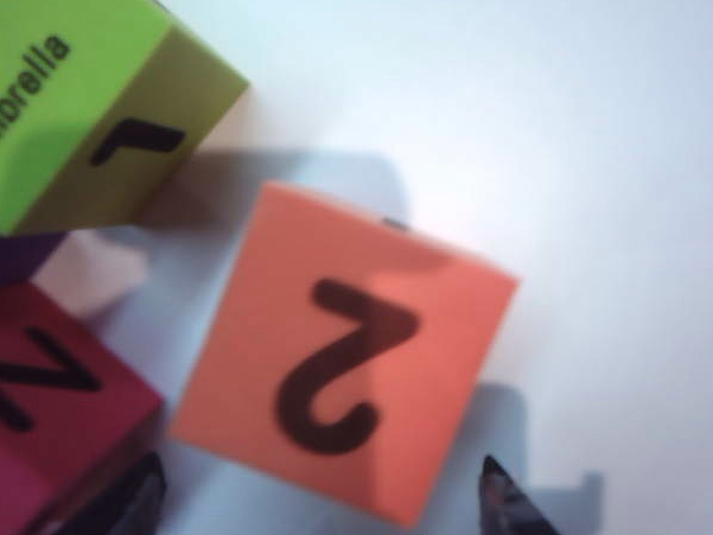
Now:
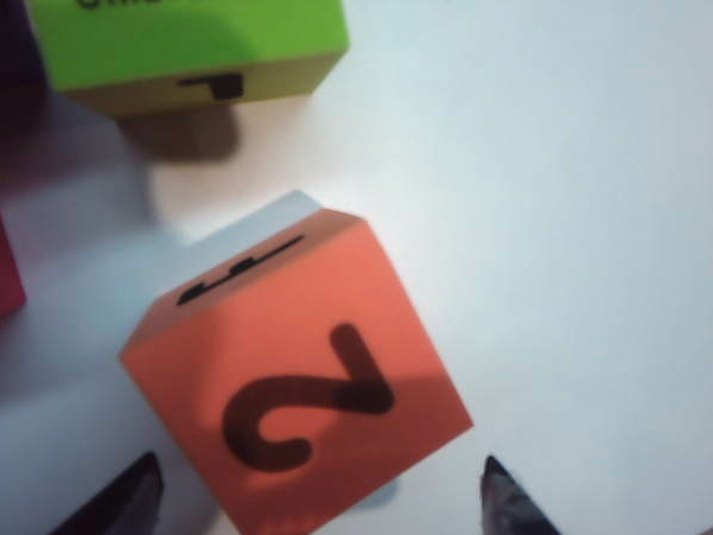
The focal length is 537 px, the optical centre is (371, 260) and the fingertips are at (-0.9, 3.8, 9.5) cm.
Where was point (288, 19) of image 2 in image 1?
[111, 45]
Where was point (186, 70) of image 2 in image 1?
[72, 149]
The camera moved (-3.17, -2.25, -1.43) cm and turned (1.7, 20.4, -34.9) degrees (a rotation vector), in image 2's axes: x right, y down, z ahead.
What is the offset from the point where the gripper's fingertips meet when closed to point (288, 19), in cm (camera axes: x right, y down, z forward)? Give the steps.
In image 1: (111, 45)
Lens distortion: small
Without the rotation = (111, 45) rotated by (-1.7, -20.4, 34.9) degrees = (62, -176)
Shift in x = 62 − 288 = -226 px
Pixels from centre = 62 − 371 = -309 px
Depth = (focal length × move right − pixels from centre × move ahead) ÷ shift = (537 × (-3.17) − (-309) × (-1.43)) ÷ (-226) = (-1702.29 − 441.87) ÷ (-226) = -2144.16 ÷ (-226) = 9.5 cm
Right of the camera = (x − centre x) × depth ÷ focal length = (288 − 371) × 9.5 ÷ 537 = -1.5 cm
Down from the camera = (y − centre y) × depth ÷ focal length = (19 − 260) × 9.5 ÷ 537 = -4.3 cm
Offset = (right, down, depth) − fingertips = (-1.5, -4.3, 9.5) − (-0.9, 3.8, 9.5) = (-0.6, -8.1, 0.0) cm
Between the fingers? no
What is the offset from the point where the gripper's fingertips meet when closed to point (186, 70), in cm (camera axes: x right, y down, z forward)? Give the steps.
In image 1: (72, 149)
Lens distortion: small
Without the rotation = (72, 149) rotated by (-1.7, -20.4, 34.9) degrees = (-68, -122)
Shift in x = -68 − 186 = -254 px
Pixels from centre = -68 − 371 = -439 px
Depth = (focal length × move right − pixels from centre × move ahead) ÷ shift = (537 × (-3.17) − (-439) × (-1.43)) ÷ (-254) = (-1702.29 − 627.77) ÷ (-254) = -2330.06 ÷ (-254) = 9.2 cm
Right of the camera = (x − centre x) × depth ÷ focal length = (186 − 371) × 9.2 ÷ 537 = -3.2 cm
Down from the camera = (y − centre y) × depth ÷ focal length = (70 − 260) × 9.2 ÷ 537 = -3.3 cm
Offset = (right, down, depth) − fingertips = (-3.2, -3.3, 9.2) − (-0.9, 3.8, 9.5) = (-2.3, -7.1, -0.3) cm
Between the fingers? no
